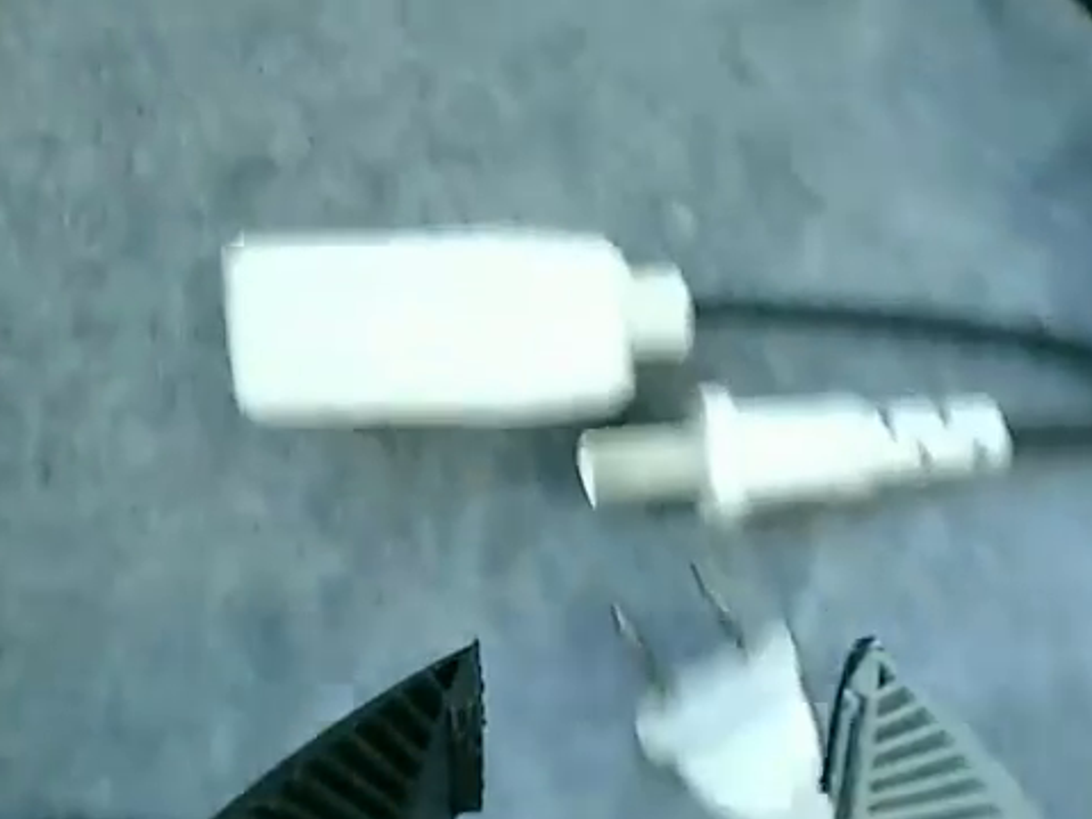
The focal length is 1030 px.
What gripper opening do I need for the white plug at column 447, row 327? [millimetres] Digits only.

22

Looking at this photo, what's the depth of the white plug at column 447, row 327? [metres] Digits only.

0.118

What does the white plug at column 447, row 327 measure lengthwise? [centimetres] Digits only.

5.5

